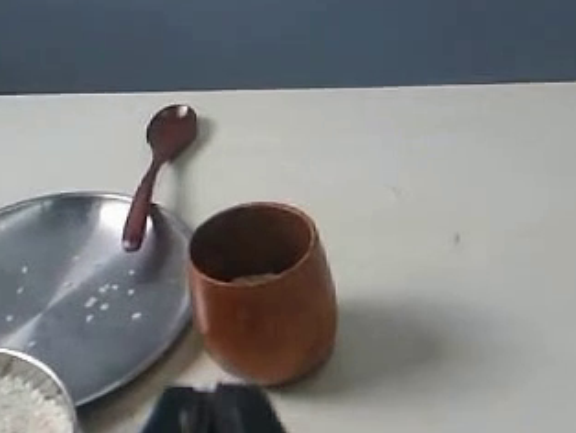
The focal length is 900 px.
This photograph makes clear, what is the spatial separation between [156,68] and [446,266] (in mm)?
607

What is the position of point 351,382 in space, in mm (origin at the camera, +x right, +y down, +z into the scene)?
(32, 85, 467)

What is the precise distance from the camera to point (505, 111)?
649mm

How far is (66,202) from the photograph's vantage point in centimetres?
60.2

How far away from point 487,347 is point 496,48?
52.0 centimetres

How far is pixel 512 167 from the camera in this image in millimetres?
593

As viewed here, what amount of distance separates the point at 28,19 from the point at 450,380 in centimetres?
77.1

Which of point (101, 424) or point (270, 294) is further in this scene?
point (101, 424)

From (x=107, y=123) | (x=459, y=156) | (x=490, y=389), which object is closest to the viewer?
(x=490, y=389)

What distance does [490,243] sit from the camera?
21.18 inches

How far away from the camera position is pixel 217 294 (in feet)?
1.384

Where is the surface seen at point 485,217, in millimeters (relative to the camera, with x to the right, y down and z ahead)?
(119, 0, 558)

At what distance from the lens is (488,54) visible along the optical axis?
93.2cm

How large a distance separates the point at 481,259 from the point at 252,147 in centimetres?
20.2

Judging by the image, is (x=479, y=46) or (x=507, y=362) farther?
(x=479, y=46)

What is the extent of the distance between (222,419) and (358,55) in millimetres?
889

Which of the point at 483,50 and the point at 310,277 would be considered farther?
the point at 483,50

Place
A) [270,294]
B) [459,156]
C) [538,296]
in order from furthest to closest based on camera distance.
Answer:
1. [459,156]
2. [538,296]
3. [270,294]

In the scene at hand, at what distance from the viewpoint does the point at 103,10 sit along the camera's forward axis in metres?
1.012

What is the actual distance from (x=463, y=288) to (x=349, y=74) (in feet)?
1.688

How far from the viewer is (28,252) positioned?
1.900 ft

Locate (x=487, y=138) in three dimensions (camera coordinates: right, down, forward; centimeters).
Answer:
(13.4, -5.3, 62.3)

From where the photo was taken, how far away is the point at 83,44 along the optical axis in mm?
1050
